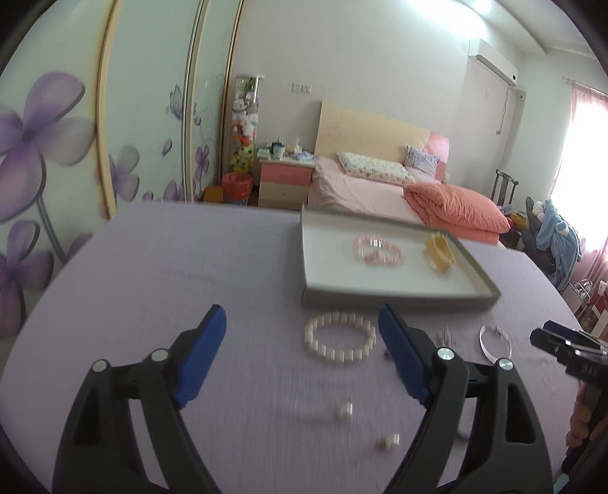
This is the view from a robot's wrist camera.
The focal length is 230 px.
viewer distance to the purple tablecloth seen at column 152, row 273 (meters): 0.26
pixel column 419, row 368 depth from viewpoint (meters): 0.07
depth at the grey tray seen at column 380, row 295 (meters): 0.24
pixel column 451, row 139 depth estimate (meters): 2.06
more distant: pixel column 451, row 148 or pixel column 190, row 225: pixel column 451, row 148
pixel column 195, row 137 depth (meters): 1.30
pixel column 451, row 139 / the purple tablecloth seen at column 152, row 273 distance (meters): 2.91
